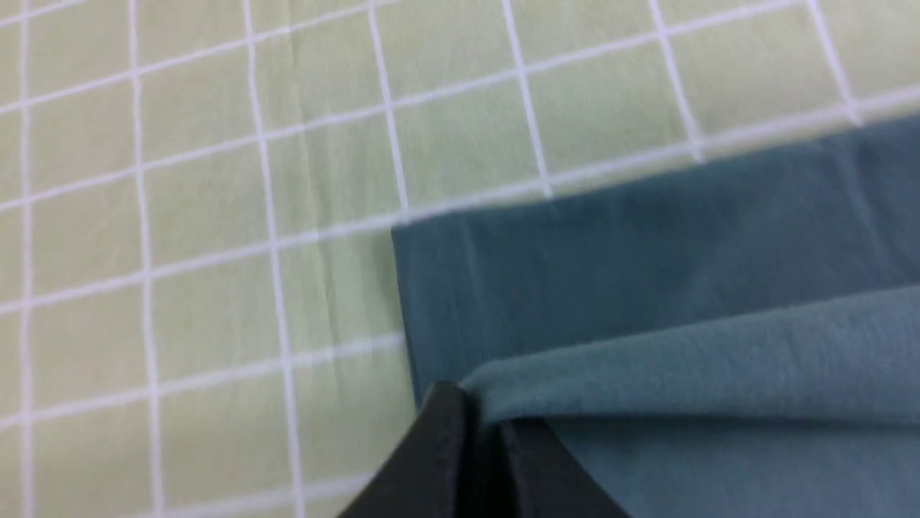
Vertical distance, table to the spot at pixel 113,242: 0.000 m
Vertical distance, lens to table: 0.192 m
